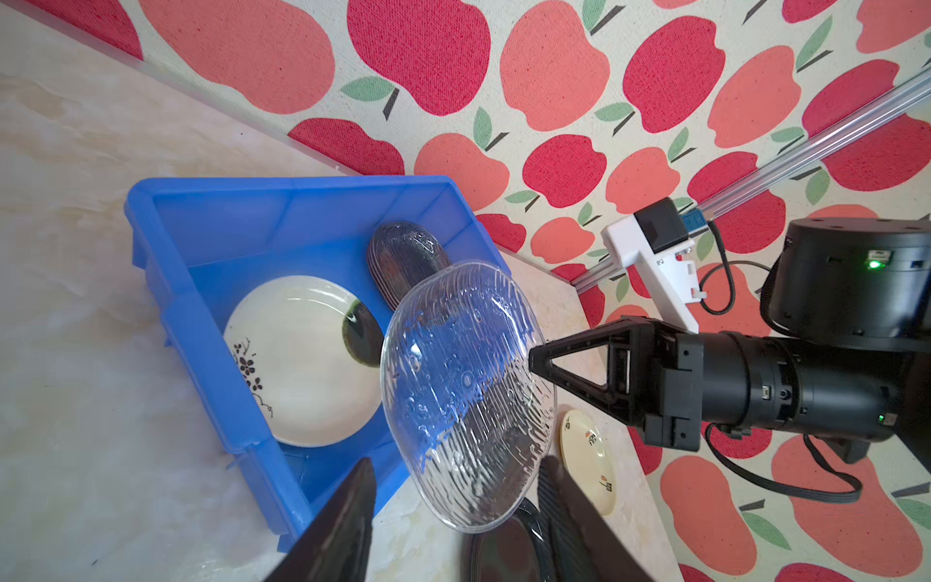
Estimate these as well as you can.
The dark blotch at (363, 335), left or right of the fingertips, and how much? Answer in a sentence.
Lining my fingers up with the dark blotch at (363, 335) takes a sideways move of 10 centimeters to the left.
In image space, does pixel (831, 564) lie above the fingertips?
No.
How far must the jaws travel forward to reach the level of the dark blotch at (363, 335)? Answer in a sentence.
The axial distance from the jaws to the dark blotch at (363, 335) is 23 centimeters.
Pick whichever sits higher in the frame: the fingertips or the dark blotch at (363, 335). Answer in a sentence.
In the frame, the dark blotch at (363, 335) appears higher than the fingertips.
